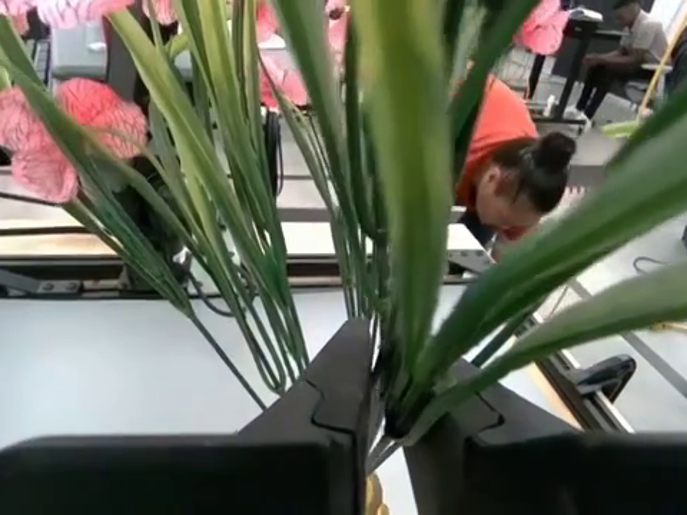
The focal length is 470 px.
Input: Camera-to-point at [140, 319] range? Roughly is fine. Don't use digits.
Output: Seventeen inches
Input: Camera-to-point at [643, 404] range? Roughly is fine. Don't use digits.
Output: Sixty-nine inches
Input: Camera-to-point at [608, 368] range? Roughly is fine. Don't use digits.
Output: Seventeen inches
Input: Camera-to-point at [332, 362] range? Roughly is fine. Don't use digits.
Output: Three inches
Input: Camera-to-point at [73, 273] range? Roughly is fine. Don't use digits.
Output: Eighteen inches
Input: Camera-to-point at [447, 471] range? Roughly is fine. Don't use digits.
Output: Three inches
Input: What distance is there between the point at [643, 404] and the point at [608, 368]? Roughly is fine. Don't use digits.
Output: Sixty-five inches
